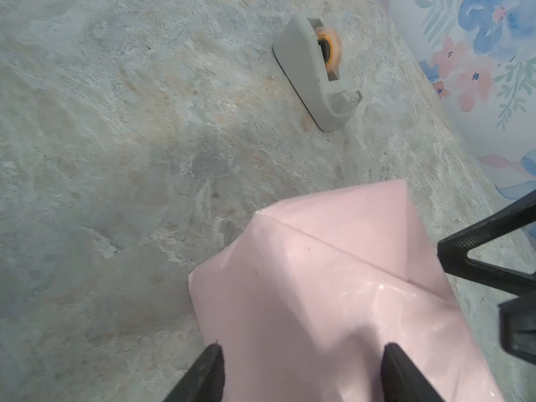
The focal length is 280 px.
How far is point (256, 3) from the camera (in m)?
0.36
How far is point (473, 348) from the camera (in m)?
0.11
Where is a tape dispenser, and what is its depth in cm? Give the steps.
Pixel: (315, 73)
Edges: (293, 86), (341, 56)
Size in the image = √((341 - 293)² + (86 - 56)²) = 57 px
True size ≈ 6.2 cm
Depth = focal length · true size / size in the image = 280 · 6.2 / 57 = 30.5 cm
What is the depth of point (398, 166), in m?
0.39
